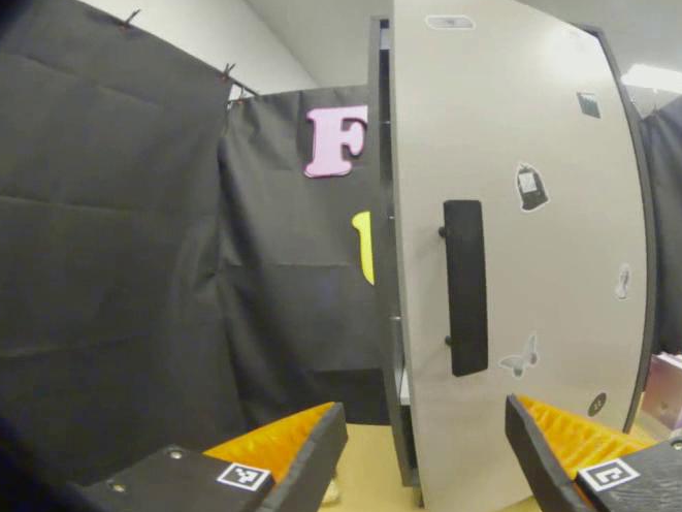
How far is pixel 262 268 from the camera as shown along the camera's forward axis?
1264 mm

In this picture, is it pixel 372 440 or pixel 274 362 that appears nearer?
pixel 372 440

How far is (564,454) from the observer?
0.246 ft

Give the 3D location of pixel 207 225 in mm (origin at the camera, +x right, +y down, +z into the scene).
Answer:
(-551, -127, 1272)

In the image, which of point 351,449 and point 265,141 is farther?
point 265,141

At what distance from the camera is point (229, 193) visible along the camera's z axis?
1.327 meters

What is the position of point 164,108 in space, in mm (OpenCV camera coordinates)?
(-735, -604, 1040)

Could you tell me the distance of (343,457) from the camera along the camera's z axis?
0.753 meters

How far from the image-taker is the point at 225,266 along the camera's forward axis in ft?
4.272

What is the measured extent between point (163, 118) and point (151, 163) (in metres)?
0.212

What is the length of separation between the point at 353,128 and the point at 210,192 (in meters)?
0.673

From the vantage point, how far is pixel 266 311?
49.27 inches

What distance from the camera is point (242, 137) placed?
1.360 metres

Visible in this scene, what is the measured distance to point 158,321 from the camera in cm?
99.0

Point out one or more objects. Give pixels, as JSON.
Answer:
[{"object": "black handle", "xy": [465, 288]}, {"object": "cabinet", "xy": [380, 269]}]

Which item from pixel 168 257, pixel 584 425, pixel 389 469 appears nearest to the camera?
pixel 584 425

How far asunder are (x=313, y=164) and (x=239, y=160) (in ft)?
1.095

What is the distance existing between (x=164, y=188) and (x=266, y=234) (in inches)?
18.01
